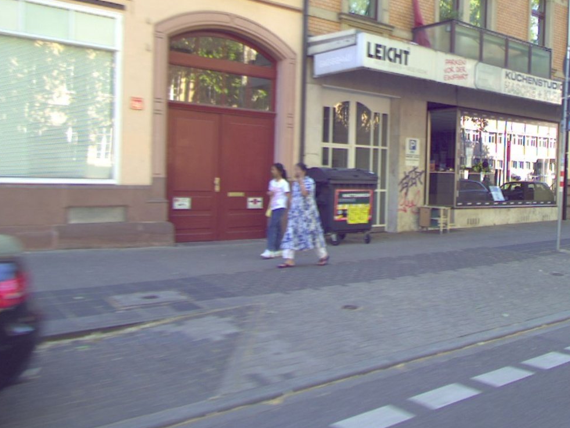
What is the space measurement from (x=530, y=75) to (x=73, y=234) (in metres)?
10.5

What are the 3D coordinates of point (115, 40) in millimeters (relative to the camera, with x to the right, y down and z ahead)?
(-2767, -2757, 9731)

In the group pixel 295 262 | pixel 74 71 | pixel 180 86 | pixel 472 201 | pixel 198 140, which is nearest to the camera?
pixel 295 262

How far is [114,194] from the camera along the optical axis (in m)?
9.85

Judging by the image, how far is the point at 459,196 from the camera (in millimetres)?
16543

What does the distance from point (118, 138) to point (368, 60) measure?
4.54 meters

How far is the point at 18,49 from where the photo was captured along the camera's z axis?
29.6 ft

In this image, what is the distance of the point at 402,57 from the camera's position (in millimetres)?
10767

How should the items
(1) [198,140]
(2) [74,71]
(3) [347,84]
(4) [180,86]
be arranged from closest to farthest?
(2) [74,71]
(1) [198,140]
(3) [347,84]
(4) [180,86]

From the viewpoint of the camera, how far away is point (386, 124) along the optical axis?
45.8 ft

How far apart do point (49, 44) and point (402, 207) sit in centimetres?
816

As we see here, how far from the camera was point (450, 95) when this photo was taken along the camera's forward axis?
14.3m

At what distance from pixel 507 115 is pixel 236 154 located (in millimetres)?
8574

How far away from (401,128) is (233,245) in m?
5.38

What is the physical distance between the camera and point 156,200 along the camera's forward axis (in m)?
10.2

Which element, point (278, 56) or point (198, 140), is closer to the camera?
point (198, 140)

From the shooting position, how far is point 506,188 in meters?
18.5

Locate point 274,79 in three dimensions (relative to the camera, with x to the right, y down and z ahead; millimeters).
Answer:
(-203, -2644, 11711)

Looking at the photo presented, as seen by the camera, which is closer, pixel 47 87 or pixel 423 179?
pixel 47 87

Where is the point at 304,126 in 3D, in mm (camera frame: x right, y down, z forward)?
(413, -1719, 11743)

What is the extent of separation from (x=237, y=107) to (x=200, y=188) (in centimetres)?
167

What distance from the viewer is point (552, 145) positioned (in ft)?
58.0

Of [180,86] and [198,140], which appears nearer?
[198,140]
